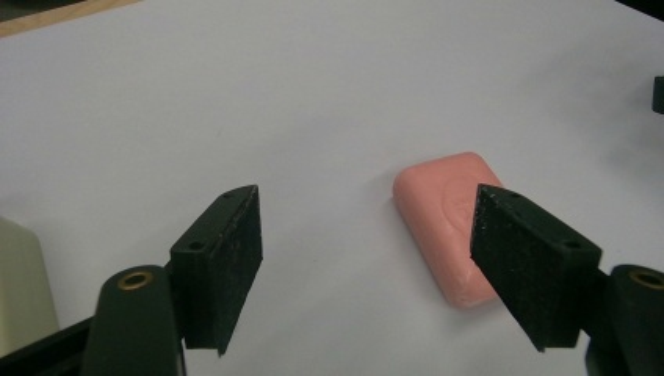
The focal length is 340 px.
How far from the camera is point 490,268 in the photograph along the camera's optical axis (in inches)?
3.60

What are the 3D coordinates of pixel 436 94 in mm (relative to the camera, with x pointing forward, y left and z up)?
(260, -79, 72)

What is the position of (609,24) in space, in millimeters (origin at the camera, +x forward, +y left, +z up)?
(325, -268, 158)

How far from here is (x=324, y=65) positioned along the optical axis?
275 millimetres

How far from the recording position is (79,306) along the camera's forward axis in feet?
0.539

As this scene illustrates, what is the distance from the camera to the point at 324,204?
202mm

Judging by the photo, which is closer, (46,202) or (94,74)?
(46,202)

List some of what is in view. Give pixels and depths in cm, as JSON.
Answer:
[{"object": "soap", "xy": [443, 207], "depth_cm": 17.0}]

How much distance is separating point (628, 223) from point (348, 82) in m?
0.205

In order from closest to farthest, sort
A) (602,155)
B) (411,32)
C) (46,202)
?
(46,202) → (602,155) → (411,32)

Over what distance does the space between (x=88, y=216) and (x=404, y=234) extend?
0.589 ft

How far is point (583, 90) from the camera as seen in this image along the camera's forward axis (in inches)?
10.62

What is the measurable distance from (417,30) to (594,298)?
0.966ft

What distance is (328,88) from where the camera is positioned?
259 mm

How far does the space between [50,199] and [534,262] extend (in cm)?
24.2

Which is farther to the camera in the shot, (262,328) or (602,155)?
(602,155)

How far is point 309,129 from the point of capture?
0.235 m

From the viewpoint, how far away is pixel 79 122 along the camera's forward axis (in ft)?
0.757
